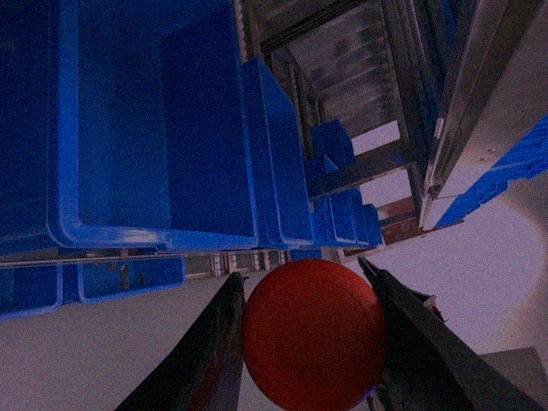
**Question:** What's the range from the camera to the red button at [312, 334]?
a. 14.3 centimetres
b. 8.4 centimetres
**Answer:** b

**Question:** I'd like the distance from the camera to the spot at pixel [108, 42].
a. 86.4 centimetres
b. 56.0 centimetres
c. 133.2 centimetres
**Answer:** b

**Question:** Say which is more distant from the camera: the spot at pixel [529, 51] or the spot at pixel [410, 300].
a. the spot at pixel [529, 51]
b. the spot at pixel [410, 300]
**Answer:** a

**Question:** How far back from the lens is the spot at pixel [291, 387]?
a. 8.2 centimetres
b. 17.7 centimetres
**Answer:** a

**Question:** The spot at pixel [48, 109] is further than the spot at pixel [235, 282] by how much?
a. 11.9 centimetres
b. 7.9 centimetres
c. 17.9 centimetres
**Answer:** c

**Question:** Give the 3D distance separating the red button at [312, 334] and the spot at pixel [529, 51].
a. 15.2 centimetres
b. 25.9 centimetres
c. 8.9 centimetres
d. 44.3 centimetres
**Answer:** b

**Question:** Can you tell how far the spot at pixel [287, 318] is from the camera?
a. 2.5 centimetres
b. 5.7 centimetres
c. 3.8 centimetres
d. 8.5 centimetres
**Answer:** d

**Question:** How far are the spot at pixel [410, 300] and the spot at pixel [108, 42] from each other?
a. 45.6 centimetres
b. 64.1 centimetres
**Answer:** b

